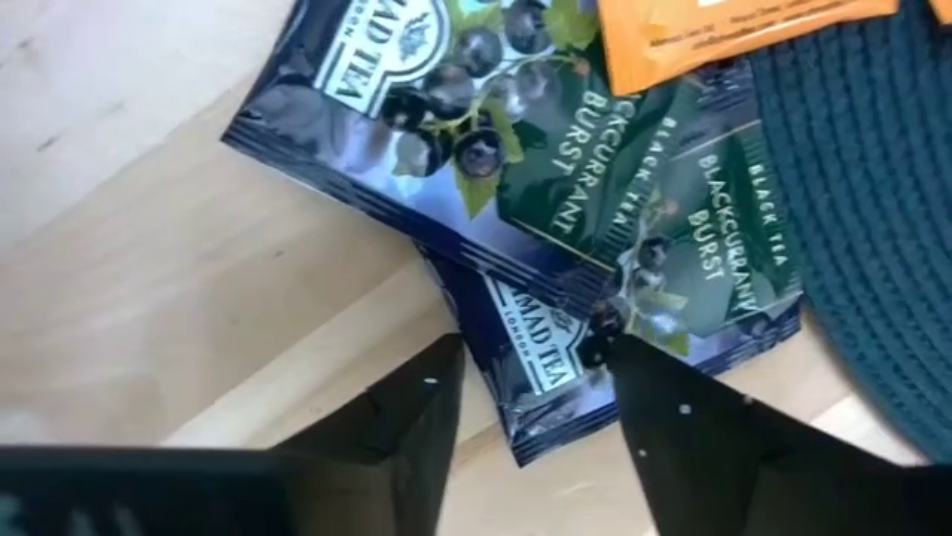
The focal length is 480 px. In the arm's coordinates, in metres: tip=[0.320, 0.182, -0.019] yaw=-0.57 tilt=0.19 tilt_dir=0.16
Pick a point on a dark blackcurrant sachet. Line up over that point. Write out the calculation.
Dark blackcurrant sachet: pixel (625, 283)
Where the gripper would land: (524, 356)
Error right in the image ~ 0.014 m
Error up in the image ~ 0.021 m
Image right, in the arm's axes = (cos(yaw), sin(yaw)) = (cos(-0.57), sin(-0.57)) = (0.842, -0.540)
Image up, in the arm's axes = (-sin(yaw), cos(yaw)) = (0.540, 0.842)
Move = error right * image right + error up * image up = 0.014 * (0.842, -0.540) + 0.021 * (0.540, 0.842) = (0.023, 0.010) m
New position = tip + move = (0.320, 0.182) + (0.023, 0.010) = (0.343, 0.192) m
Distance to move = sqrt(0.023**2 + 0.010**2) = 0.025 m
Lined up to begin with (within 0.02 m)? 0.025 >= 0.02, so no
